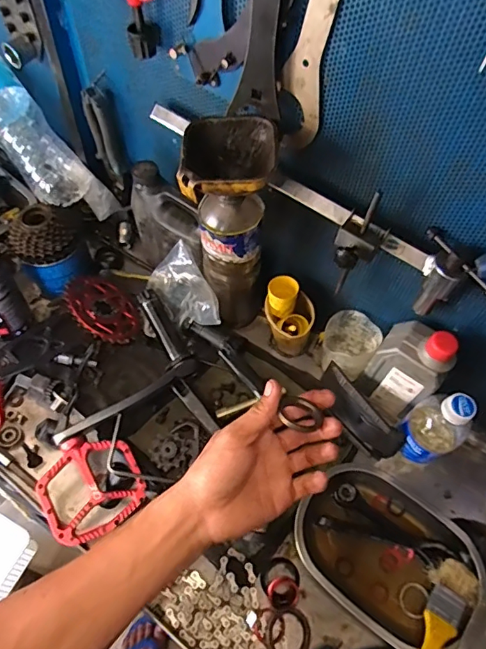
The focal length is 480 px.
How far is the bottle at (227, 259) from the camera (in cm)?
63.0
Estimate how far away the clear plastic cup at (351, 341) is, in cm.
65.7
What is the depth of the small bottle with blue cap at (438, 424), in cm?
57.6
